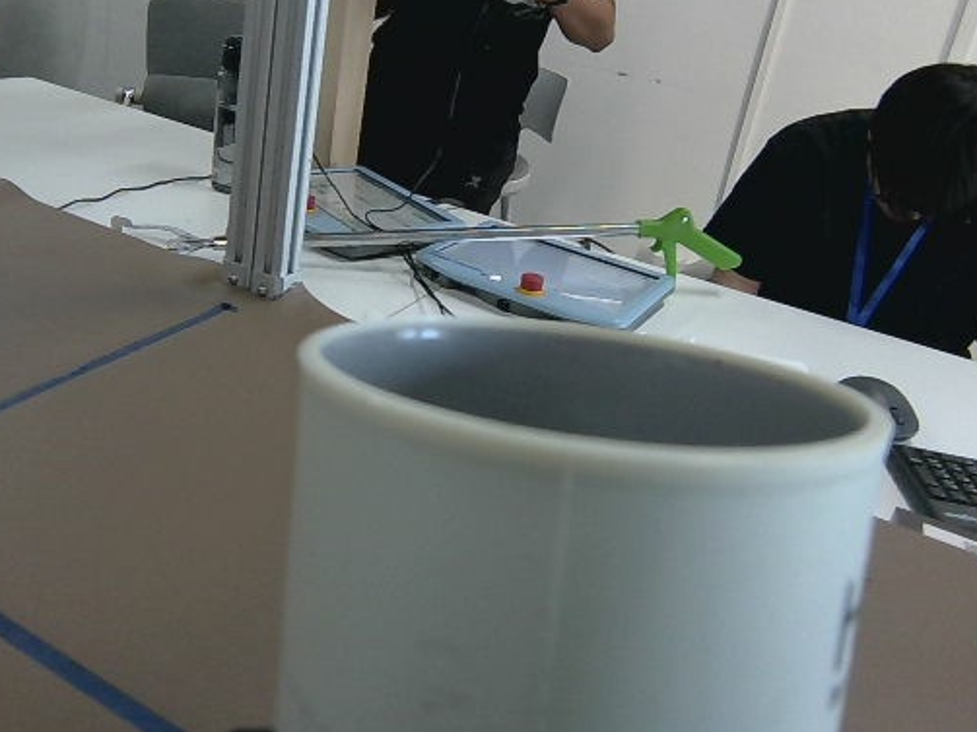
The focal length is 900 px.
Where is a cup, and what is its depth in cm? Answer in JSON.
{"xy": [568, 531], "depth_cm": 10.5}
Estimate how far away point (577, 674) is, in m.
0.107
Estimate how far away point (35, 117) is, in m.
1.627
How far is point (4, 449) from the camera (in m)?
0.545
